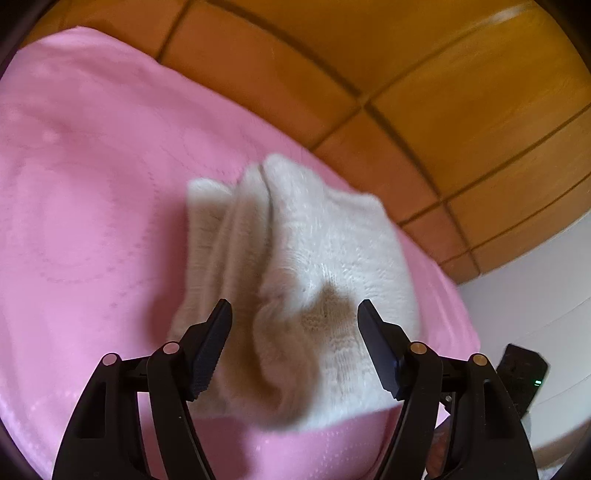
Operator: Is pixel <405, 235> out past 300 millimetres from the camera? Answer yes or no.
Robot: yes
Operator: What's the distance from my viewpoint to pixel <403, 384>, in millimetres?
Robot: approximately 64 millimetres
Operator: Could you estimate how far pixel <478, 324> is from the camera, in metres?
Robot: approximately 0.800 metres
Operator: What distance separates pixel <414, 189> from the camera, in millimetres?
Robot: approximately 532 millimetres
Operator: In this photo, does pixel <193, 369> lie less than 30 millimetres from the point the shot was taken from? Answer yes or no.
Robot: no
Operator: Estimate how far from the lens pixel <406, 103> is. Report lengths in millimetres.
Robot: approximately 345 millimetres
